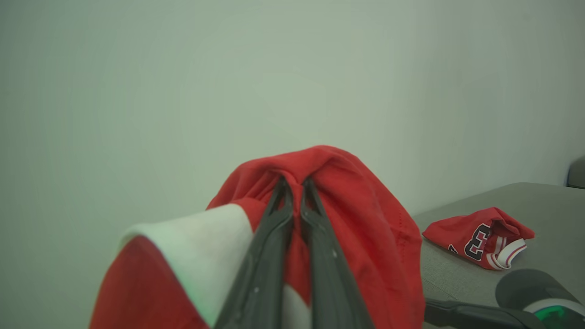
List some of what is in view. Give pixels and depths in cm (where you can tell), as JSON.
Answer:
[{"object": "grey seat", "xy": [529, 205], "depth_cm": 76.0}, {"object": "red cloth", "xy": [365, 219]}, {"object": "red numbered jersey", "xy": [480, 235], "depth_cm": 46.6}]

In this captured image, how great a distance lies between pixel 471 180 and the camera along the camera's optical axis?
0.975 metres

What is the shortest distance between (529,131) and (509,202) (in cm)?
62.7

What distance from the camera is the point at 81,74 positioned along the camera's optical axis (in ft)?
1.333

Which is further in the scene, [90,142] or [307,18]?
[307,18]

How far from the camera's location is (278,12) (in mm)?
533

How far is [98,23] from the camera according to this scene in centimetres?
40.1

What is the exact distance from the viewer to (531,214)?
677mm

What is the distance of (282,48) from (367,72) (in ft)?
0.903

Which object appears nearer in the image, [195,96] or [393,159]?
[195,96]

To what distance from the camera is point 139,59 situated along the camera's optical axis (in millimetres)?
442

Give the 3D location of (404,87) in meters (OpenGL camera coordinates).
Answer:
(0.368, 0.290, -0.731)

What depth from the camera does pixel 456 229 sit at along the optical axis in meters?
0.529

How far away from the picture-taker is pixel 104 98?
430mm

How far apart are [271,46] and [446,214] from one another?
2.633ft

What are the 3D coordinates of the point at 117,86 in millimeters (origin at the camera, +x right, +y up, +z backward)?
(-359, 178, -435)

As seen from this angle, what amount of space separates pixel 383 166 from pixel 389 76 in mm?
292

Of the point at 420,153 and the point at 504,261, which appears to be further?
the point at 420,153
